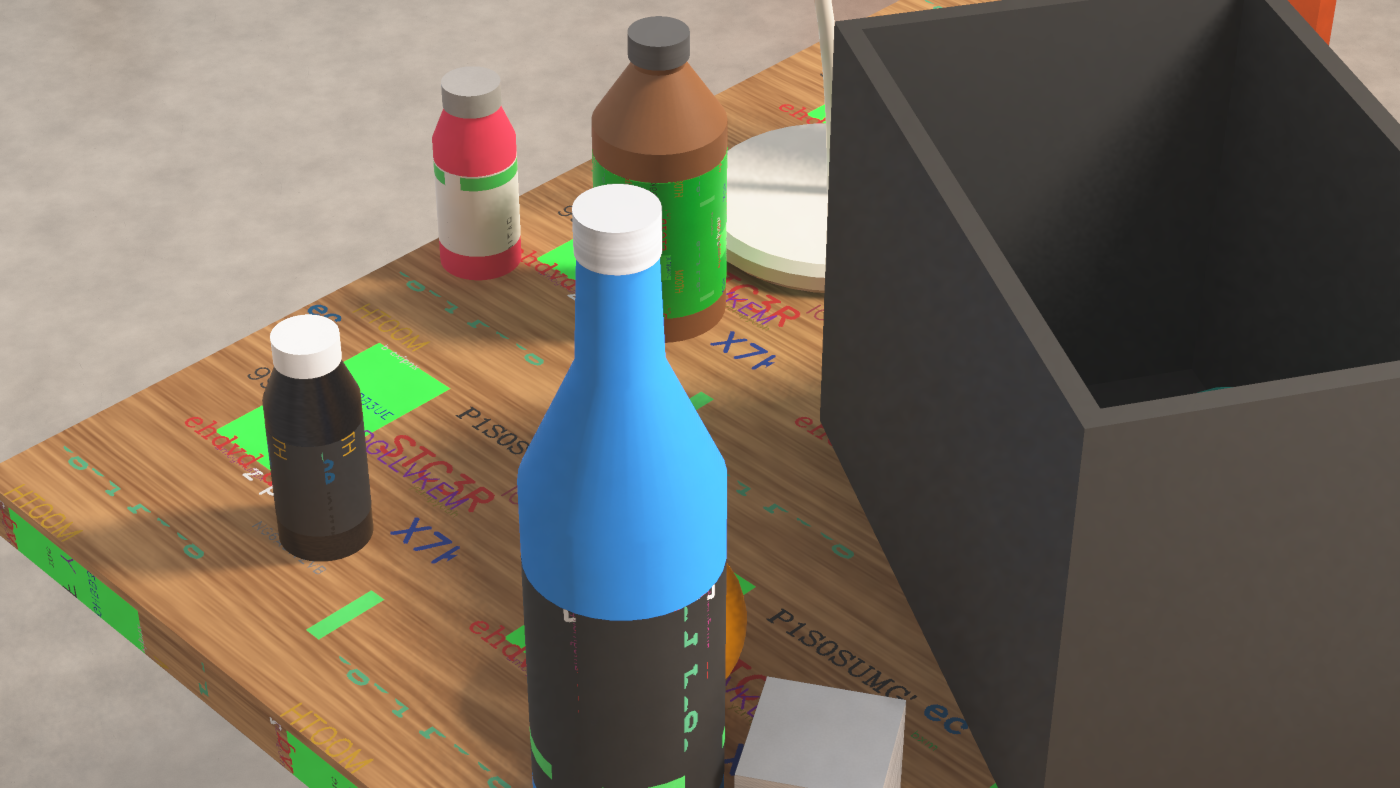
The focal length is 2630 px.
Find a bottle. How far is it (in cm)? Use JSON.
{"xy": [316, 443], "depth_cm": 115.6}
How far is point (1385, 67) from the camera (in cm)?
303.8
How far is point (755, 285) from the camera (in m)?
1.374
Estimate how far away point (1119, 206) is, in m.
1.238
